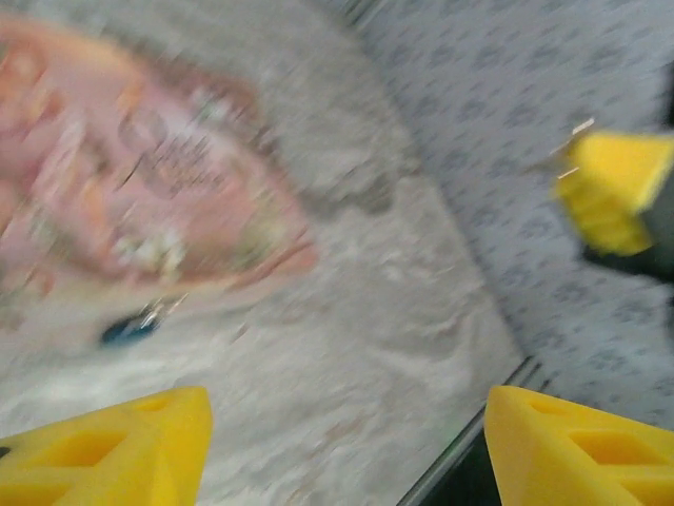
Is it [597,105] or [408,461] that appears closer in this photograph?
[408,461]

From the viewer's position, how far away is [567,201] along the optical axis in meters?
0.21

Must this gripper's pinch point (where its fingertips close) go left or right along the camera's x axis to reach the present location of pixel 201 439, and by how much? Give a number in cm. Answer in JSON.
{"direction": "left", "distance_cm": 3.2}

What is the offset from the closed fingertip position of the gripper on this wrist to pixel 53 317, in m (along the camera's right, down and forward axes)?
(-0.136, -0.005, 0.098)

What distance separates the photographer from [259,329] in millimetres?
358

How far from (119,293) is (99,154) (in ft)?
0.28

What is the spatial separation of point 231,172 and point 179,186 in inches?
1.76

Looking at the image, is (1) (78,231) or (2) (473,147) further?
(2) (473,147)

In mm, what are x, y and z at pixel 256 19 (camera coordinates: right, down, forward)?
(-119, -324, 567)

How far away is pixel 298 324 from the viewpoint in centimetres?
38.9

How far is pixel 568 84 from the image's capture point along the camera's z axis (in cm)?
62.0

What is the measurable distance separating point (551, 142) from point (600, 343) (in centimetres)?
32.3

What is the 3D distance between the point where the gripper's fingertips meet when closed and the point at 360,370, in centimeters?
33.5

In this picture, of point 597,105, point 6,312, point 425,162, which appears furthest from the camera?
point 425,162

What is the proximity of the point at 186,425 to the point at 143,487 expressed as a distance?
0.02 m

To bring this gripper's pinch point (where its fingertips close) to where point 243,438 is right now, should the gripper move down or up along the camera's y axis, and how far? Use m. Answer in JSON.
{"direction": "down", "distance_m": 0.103}

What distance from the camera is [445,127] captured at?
751mm

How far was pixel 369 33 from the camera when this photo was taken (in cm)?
82.5

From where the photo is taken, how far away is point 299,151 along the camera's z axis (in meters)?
0.50

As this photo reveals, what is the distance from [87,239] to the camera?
8.31 inches

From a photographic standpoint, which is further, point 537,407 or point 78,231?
point 78,231

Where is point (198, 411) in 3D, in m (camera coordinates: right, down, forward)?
(-0.030, 0.033, 0.087)

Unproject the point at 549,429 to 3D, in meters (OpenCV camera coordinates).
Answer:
(0.035, 0.030, 0.069)

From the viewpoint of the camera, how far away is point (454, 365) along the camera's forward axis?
20.84 inches

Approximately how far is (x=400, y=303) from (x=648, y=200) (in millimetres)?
348

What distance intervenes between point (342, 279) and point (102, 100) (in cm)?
28.1

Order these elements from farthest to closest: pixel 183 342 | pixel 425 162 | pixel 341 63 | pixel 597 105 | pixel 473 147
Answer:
pixel 425 162 > pixel 473 147 > pixel 341 63 > pixel 597 105 > pixel 183 342
